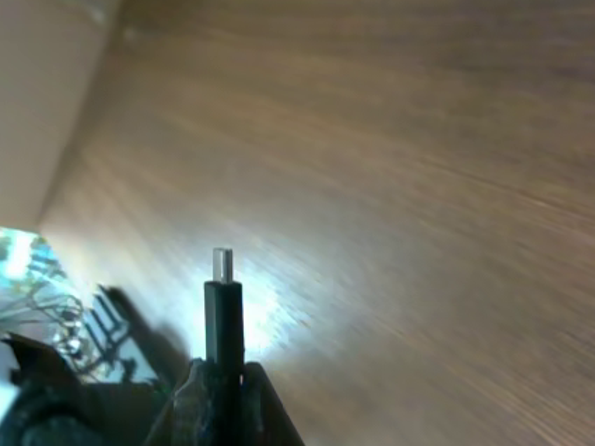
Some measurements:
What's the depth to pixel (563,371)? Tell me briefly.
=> 23.3 cm, roughly.
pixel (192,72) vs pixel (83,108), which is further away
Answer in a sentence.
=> It would be pixel (83,108).
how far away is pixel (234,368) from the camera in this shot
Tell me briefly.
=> Somewhere near 8.7 cm.
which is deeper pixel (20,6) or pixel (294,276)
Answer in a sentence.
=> The more distant is pixel (20,6).
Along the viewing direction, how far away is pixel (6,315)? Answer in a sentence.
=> Its depth is about 199.2 cm.
